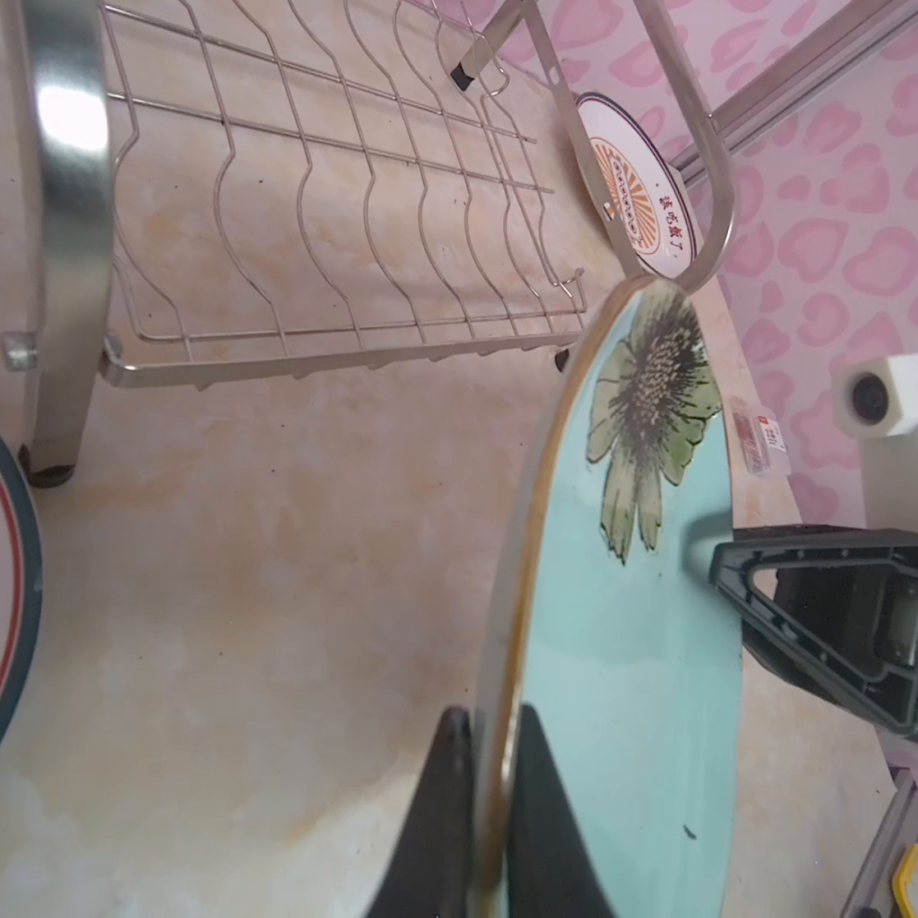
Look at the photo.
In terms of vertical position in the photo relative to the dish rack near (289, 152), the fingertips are further down.
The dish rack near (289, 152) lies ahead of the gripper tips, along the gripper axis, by 27.0 centimeters.
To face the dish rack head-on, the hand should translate 10.2 centimeters to the left and 7.7 centimeters up.
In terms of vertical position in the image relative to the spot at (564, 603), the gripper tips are further down.
